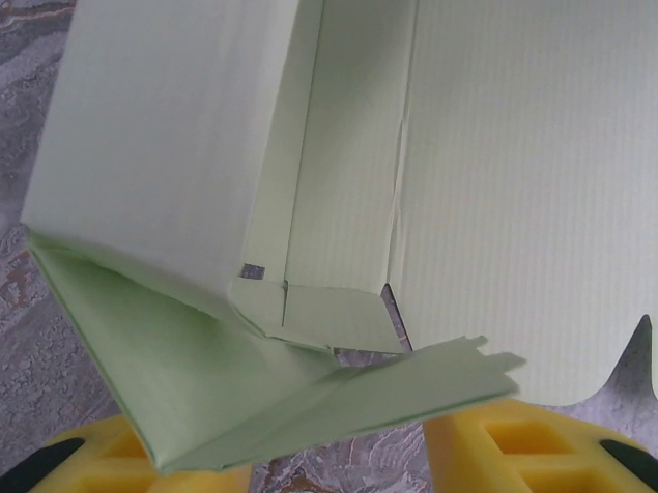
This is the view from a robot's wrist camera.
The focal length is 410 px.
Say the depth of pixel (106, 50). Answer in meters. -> The camera is 0.062 meters from pixel (106, 50).
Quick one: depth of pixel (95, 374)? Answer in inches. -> Looks like 5.5 inches.
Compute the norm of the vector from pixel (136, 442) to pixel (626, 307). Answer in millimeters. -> It's about 189 millimeters.
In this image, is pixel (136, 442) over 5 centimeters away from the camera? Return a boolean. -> true
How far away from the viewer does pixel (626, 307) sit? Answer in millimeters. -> Looks like 169 millimeters.
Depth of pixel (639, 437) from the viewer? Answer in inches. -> It's 6.2 inches away.
